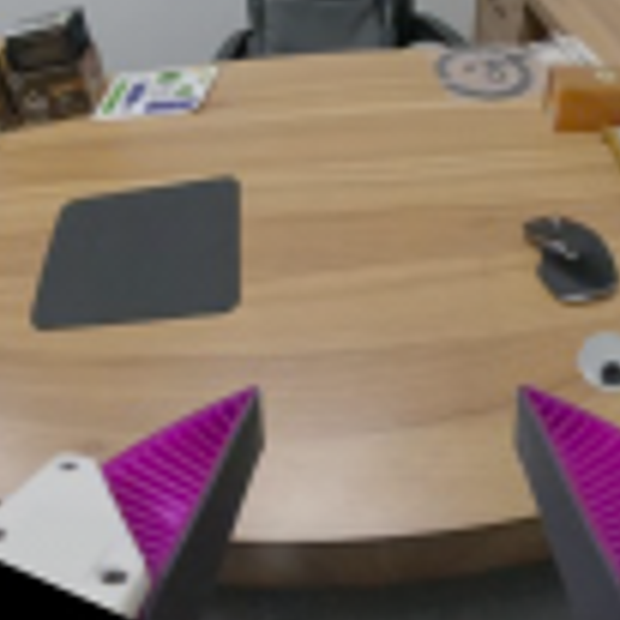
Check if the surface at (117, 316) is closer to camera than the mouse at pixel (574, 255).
no
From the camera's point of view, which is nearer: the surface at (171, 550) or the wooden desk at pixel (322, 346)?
the surface at (171, 550)
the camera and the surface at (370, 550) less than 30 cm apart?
no
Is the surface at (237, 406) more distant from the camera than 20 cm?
no
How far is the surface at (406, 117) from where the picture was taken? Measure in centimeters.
70 cm
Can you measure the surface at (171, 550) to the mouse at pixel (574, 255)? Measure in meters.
0.49 m
